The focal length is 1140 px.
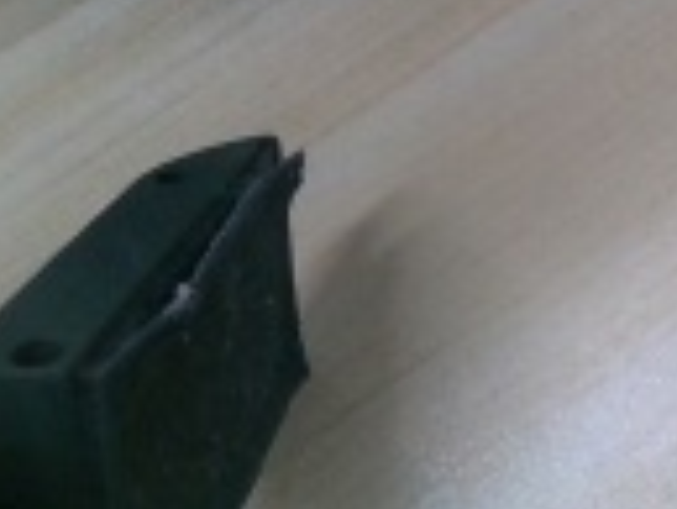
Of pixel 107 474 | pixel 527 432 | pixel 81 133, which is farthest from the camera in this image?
pixel 81 133

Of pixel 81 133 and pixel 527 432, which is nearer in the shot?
pixel 527 432

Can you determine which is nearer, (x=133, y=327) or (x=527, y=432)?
(x=133, y=327)

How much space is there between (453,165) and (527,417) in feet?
0.09

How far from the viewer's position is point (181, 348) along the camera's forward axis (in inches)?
3.00

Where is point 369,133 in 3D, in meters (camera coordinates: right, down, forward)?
(0.003, -0.012, 0.118)

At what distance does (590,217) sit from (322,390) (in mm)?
30

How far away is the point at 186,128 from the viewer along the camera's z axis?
4.81 inches

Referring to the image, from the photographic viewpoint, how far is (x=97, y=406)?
67mm

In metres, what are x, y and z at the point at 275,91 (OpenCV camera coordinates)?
(-0.006, -0.017, 0.122)

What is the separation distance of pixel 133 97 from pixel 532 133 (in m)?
0.04

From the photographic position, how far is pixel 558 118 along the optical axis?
0.377ft

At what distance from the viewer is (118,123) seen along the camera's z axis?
4.87 inches

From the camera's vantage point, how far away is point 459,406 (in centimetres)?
10.5

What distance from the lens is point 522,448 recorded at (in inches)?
4.05

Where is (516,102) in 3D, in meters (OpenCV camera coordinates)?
(0.018, -0.016, 0.116)

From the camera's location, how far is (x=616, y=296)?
4.19 inches

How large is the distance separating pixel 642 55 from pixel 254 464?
0.06m

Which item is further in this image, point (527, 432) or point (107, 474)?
point (527, 432)

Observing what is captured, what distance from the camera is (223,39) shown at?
126 mm

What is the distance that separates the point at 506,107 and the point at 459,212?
0.01 metres

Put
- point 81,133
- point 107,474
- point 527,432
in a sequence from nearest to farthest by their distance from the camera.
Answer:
1. point 107,474
2. point 527,432
3. point 81,133

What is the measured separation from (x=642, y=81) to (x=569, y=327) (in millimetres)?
28
